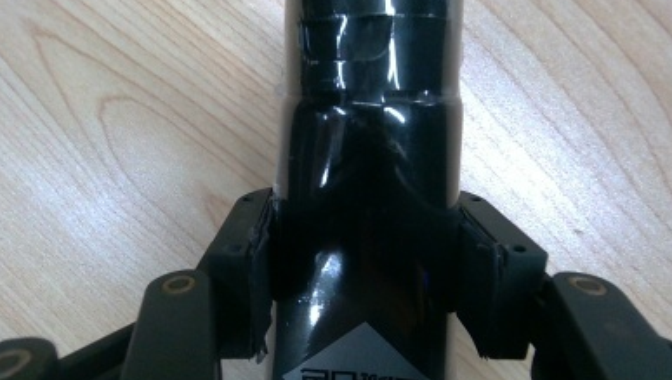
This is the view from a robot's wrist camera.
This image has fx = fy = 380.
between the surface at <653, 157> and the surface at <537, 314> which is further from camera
The surface at <653, 157>.

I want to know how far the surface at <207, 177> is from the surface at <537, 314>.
9.0 cm.

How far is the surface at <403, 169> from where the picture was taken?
6.9 cm.

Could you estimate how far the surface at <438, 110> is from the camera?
7.0 cm.

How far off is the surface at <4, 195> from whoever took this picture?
11.4 cm.

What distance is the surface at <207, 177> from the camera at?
11.2 cm.

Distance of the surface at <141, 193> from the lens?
11.3 cm.

